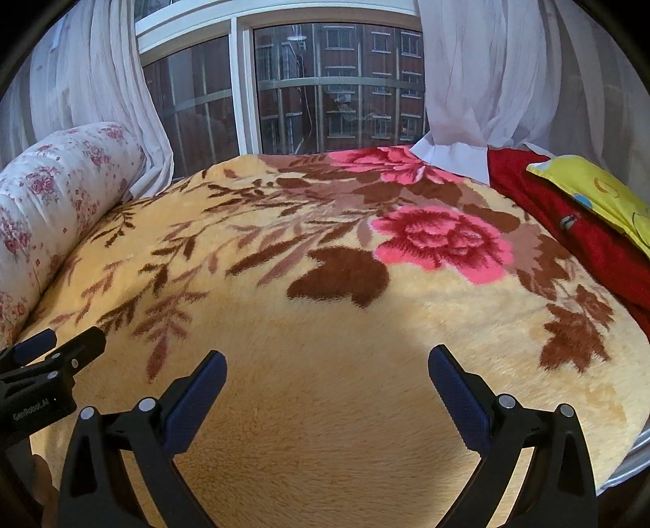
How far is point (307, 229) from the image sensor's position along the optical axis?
0.307 metres

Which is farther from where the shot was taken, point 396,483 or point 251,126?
point 251,126

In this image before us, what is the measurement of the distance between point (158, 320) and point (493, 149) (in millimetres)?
698

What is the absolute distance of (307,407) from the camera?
0.434 ft

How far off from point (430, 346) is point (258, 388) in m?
0.127

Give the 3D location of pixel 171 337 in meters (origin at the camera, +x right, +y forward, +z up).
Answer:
(-0.138, 0.187, -0.049)

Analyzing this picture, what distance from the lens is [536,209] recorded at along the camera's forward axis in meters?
0.340

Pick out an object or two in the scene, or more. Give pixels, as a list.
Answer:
- red cloth (569,227)
- window (325,94)
- yellow pillow (597,190)

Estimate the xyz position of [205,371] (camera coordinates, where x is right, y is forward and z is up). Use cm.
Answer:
(-5.0, 8.9, -3.6)

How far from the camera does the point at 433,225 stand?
1.018 ft

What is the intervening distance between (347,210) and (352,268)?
13.0 centimetres

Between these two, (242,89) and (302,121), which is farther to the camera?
(302,121)

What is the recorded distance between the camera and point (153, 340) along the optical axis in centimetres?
18.1

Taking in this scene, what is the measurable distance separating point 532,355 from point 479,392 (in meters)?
0.124

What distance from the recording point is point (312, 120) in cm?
59.1

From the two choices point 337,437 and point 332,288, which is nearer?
point 337,437

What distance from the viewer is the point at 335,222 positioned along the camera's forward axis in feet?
1.051

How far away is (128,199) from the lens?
1.548ft
